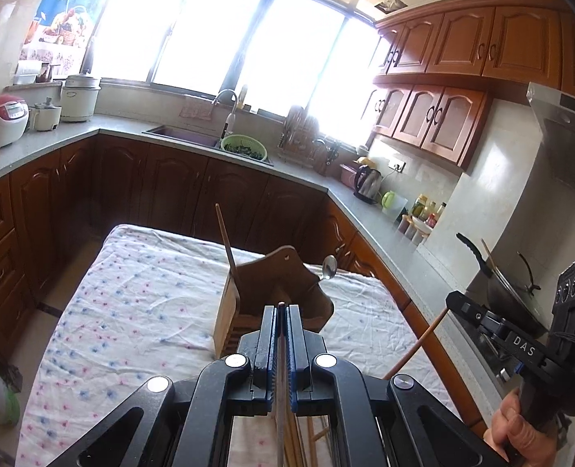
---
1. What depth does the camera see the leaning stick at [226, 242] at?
299 millimetres
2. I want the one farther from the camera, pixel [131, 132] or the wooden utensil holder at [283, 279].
pixel [131, 132]
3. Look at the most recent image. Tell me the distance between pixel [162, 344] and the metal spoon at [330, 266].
283 millimetres
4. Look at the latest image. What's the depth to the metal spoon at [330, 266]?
377 millimetres
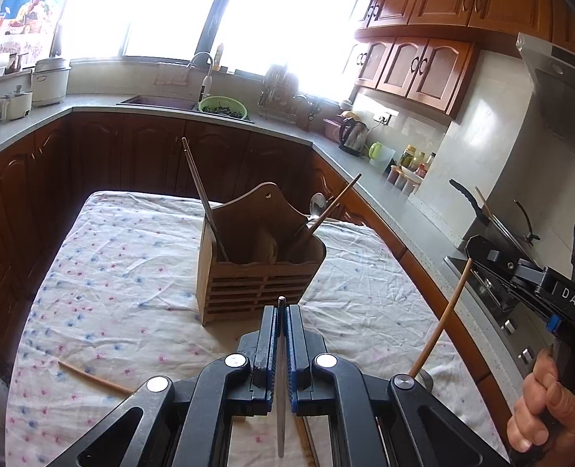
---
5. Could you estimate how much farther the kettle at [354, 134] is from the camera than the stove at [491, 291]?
881 millimetres
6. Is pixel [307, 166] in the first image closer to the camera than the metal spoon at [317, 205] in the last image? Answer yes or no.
no
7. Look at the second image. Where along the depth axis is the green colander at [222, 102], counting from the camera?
1428 millimetres
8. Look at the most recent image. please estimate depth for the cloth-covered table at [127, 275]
325 millimetres
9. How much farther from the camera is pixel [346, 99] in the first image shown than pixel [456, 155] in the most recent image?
1068 millimetres
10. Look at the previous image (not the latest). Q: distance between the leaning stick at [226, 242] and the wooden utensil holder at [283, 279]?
105 millimetres
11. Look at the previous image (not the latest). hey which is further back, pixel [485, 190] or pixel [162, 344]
pixel [485, 190]
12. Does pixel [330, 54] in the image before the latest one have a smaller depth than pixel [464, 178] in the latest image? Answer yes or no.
no
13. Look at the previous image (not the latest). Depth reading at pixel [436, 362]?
538 millimetres
